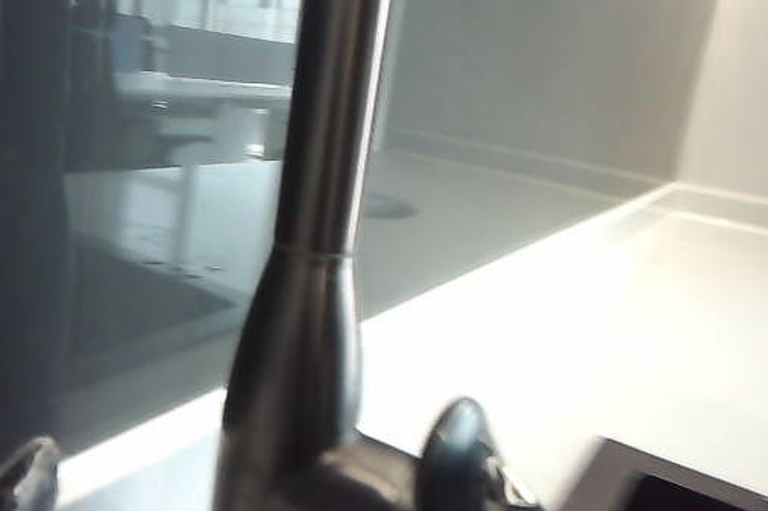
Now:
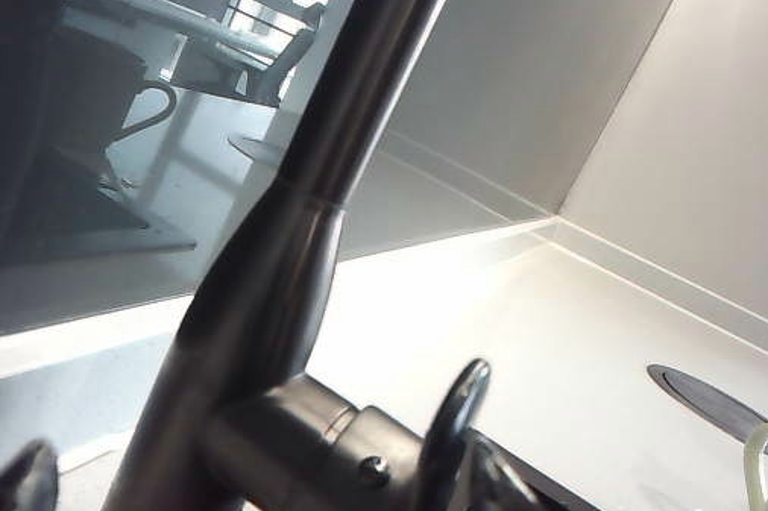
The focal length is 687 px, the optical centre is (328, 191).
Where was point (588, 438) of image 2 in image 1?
[751, 420]
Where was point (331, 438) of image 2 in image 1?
[390, 494]
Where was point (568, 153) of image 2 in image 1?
[666, 116]
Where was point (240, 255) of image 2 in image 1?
[259, 328]
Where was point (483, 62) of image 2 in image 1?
[527, 54]
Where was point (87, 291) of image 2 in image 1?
[157, 389]
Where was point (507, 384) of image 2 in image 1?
[647, 379]
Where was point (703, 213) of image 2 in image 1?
out of view
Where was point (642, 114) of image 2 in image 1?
[740, 52]
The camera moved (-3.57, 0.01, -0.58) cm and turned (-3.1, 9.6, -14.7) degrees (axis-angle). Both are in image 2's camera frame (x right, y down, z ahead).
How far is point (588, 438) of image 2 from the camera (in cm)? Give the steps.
Match in image 1: (751, 420)
Lens distortion: small
Corrected for the turn = (751, 420) rotated by (3.1, -9.6, 14.7) degrees = (542, 441)
Shift in x = 542 − 588 = -46 px
Pixels from centre = 542 − 328 = 214 px
Depth = (focal length × move right − pixels from centre × move ahead) ÷ shift = (687 × (-3.57) − 214 × (-0.58)) ÷ (-46) = (-2452.59 − (-124.12)) ÷ (-46) = -2328.47 ÷ (-46) = 50.6 cm
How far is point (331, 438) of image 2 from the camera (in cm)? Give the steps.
Match in image 1: (390, 494)
Lens distortion: small
Corrected for the turn = (390, 494) rotated by (3.1, -9.6, 14.7) degrees = (203, 444)
Shift in x = 203 − 331 = -128 px
Pixels from centre = 203 − 328 = -125 px
Depth = (focal length × move right − pixels from centre × move ahead) ÷ shift = (687 × (-3.57) − (-125) × (-0.58)) ÷ (-128) = (-2452.59 − 72.5) ÷ (-128) = -2525.09 ÷ (-128) = 19.7 cm
